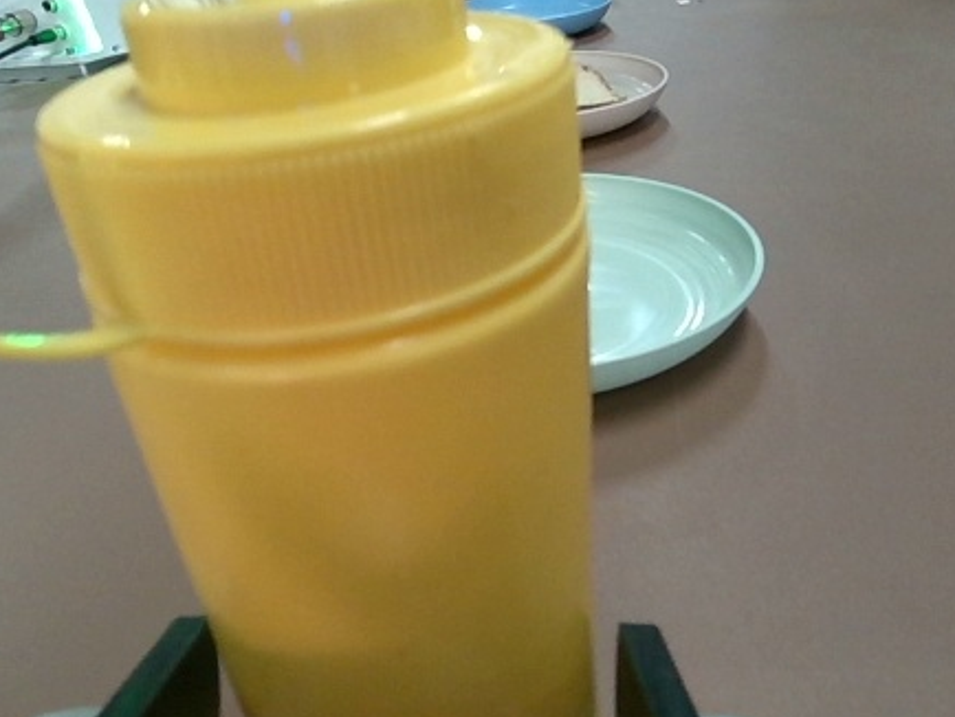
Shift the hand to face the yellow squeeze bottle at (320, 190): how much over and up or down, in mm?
Jog 4 mm to the left and 83 mm up.

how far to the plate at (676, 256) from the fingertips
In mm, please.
Estimated at 272 mm.

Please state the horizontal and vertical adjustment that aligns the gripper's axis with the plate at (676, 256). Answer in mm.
The in-plane displacement from the gripper axis to the plate at (676, 256) amounts to 105 mm to the right and 75 mm up.

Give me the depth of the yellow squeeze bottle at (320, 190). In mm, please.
The yellow squeeze bottle at (320, 190) sits about 75 mm away.

